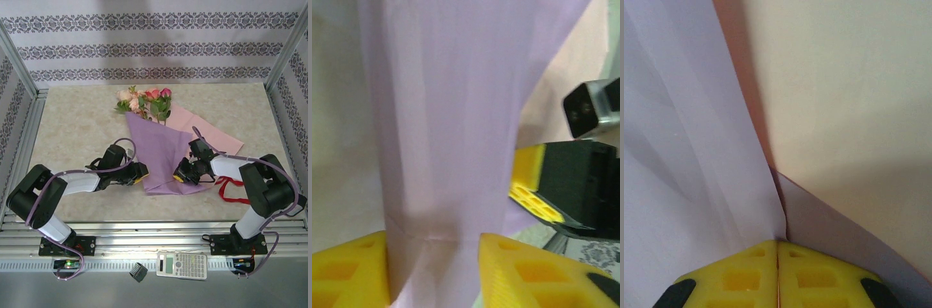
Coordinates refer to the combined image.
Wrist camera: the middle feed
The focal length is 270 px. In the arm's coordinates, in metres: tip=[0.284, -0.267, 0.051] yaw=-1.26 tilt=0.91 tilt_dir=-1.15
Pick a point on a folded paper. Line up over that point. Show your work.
Folded paper: pixel (446, 119)
Going straight down, the gripper lands at: (369, 207)
Gap right in the picture ≈ 0.052 m
Gap up in the picture ≈ 0.028 m
Picture right, in the arm's axes = (cos(yaw), sin(yaw)) = (cos(-1.26), sin(-1.26)) = (0.306, -0.952)
Picture up, in the arm's axes = (-sin(yaw), cos(yaw)) = (0.952, 0.306)
Move = gap right * picture right + gap up * picture up = 0.052 * (0.306, -0.952) + 0.028 * (0.952, 0.306) = (0.043, -0.041) m
Goal = tip + move = (0.284, -0.267) + (0.043, -0.041) = (0.327, -0.308) m
Length of the move = sqrt(0.043^2 + (-0.041)^2) = 0.059 m
Lined up before the move (within 0.02 m)? 0.059 >= 0.02, so no
